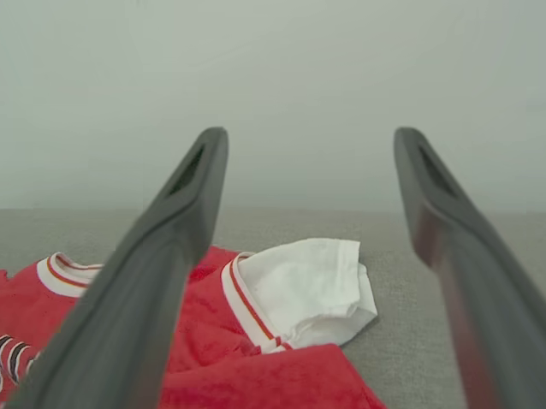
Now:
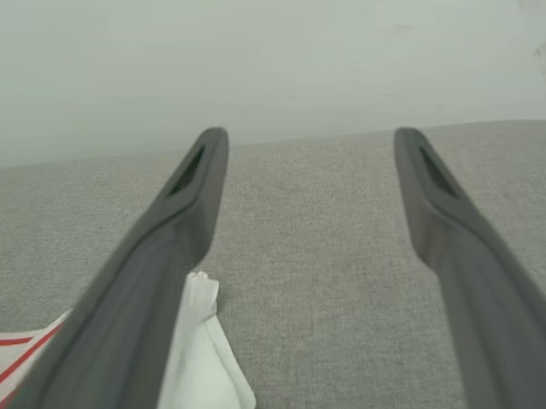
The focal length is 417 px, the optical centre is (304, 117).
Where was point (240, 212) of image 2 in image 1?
[385, 289]
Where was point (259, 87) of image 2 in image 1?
[386, 153]
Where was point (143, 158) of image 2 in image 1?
[280, 217]
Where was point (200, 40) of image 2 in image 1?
[333, 105]
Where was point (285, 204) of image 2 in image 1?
[432, 286]
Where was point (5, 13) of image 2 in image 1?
[166, 73]
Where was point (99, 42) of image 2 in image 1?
[242, 102]
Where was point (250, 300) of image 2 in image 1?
[409, 389]
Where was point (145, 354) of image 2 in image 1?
on the gripper
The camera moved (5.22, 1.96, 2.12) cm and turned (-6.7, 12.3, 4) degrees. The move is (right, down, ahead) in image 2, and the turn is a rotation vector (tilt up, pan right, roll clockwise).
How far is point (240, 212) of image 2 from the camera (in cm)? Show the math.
Same point in image 1: (385, 289)
Lens distortion: small
Corrected for the turn = (385, 289) rotated by (6.7, -12.3, -4) degrees = (303, 229)
Shift in x = 303 − 240 = 63 px
Pixels from centre = 303 − 304 = -1 px
Depth = (focal length × move right − pixels from centre × move ahead) ÷ shift = (417 × 5.22 − (-1) × 2.12) ÷ 63 = (2176.74 − (-2.12)) ÷ 63 = 2178.86 ÷ 63 = 34.6 cm
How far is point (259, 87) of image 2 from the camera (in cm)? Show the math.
Same point in image 1: (386, 153)
Lens distortion: small
Corrected for the turn = (386, 153) rotated by (6.7, -12.3, -4) degrees = (296, 101)
Shift in x = 296 − 259 = 37 px
Pixels from centre = 296 − 304 = -8 px
Depth = (focal length × move right − pixels from centre × move ahead) ÷ shift = (417 × 5.22 − (-8) × 2.12) ÷ 37 = (2176.74 − (-16.96)) ÷ 37 = 2193.7 ÷ 37 = 59.3 cm
